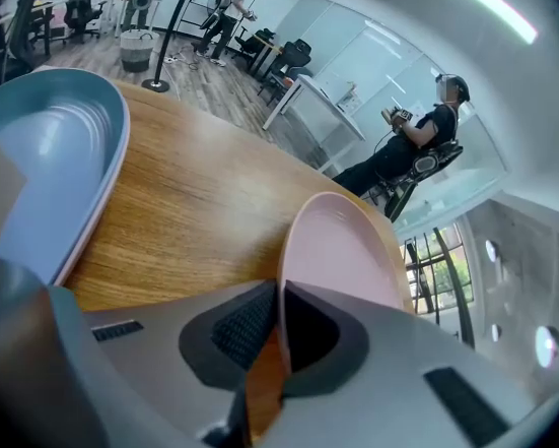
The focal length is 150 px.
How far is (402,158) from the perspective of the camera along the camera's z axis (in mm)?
904

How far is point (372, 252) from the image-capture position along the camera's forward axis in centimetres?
21.9

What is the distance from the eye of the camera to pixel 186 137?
0.143 meters

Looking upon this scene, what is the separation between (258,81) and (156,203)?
352.2 cm

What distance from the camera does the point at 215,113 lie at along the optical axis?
126.7cm

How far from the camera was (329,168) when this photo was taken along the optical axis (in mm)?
2298

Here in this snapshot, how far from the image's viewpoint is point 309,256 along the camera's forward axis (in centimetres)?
15.3

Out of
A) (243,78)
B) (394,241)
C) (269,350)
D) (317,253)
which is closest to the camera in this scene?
(269,350)

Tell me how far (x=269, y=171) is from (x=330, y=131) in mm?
2719

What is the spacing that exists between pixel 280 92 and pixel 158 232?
11.055 feet

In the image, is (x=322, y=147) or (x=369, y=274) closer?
(x=369, y=274)

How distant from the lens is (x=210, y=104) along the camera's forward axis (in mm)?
1277

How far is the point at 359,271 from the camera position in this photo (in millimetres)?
194

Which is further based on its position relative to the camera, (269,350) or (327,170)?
(327,170)

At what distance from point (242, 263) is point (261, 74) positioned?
4.085 metres

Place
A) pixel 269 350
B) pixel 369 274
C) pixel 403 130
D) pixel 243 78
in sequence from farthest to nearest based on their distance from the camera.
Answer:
1. pixel 243 78
2. pixel 403 130
3. pixel 369 274
4. pixel 269 350

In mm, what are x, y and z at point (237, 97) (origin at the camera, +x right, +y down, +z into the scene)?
(-571, -1708, 1635)

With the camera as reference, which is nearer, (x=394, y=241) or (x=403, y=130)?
(x=394, y=241)

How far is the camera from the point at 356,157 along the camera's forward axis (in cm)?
217.5

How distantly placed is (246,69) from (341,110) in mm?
2640

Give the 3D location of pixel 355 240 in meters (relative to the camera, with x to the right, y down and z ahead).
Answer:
(0.110, 0.025, 0.210)

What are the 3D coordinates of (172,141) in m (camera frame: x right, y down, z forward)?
(-0.116, -0.087, 0.132)

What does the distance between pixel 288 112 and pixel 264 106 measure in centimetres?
62.9
